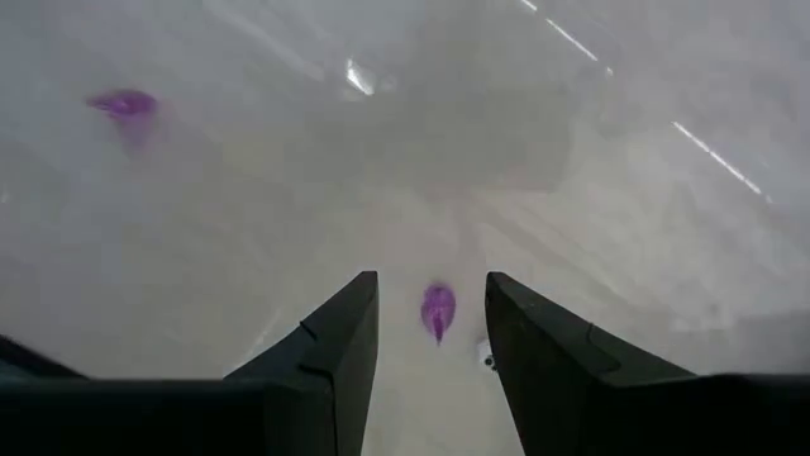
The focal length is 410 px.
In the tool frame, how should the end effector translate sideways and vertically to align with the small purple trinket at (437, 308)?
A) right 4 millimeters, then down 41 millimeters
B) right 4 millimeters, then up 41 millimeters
A) right 4 millimeters, then down 41 millimeters
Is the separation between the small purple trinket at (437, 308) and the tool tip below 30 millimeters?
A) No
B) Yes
A) No
